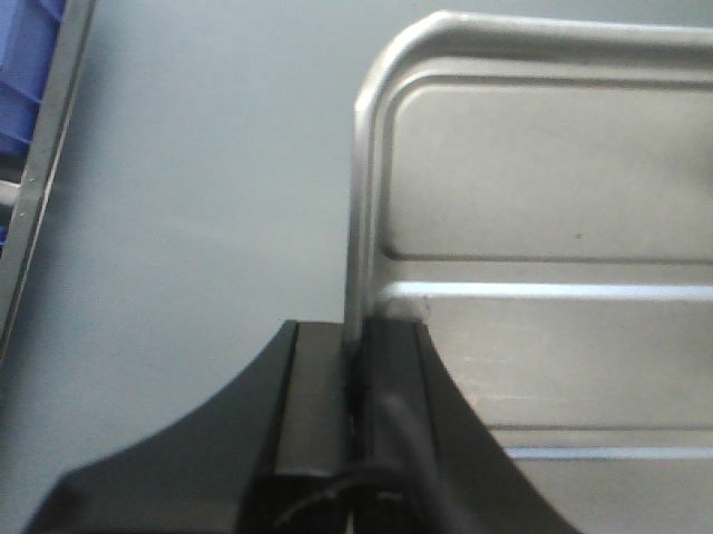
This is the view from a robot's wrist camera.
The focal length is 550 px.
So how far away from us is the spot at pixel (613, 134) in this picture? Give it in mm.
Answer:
127 mm.
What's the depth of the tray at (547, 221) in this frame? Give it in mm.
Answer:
129 mm.
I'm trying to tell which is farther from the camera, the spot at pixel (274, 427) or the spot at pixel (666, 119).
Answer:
The spot at pixel (666, 119).
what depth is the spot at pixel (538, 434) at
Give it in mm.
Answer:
141 mm.
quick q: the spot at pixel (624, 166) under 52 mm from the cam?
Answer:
No.
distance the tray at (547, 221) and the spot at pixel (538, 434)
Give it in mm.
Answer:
55 mm.
